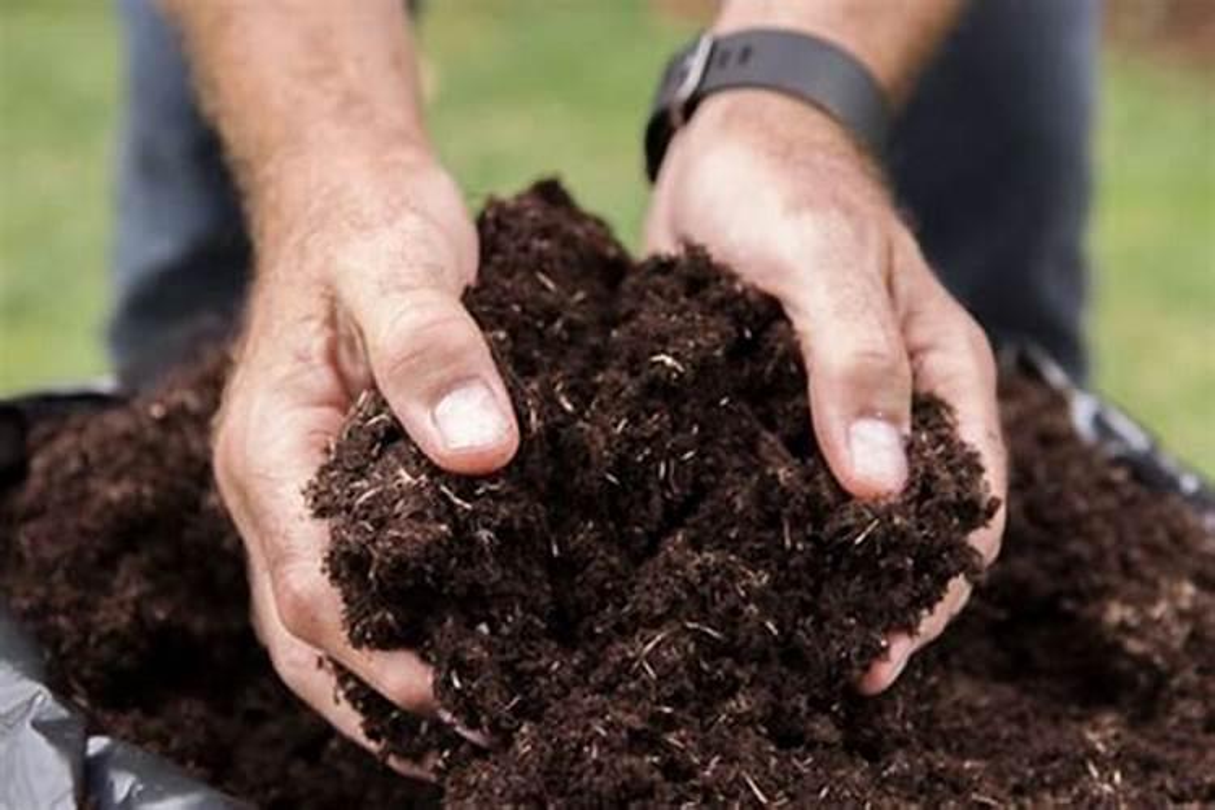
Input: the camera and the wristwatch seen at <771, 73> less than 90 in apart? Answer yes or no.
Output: Yes
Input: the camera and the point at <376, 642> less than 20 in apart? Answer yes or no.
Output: No
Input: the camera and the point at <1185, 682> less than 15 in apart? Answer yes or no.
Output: No
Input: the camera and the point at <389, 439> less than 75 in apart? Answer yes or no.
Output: Yes
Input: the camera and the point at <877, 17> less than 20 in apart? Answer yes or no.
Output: No
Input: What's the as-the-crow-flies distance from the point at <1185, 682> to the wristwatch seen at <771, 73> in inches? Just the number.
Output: 9.3
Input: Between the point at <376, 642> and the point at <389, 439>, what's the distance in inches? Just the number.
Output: 2.2
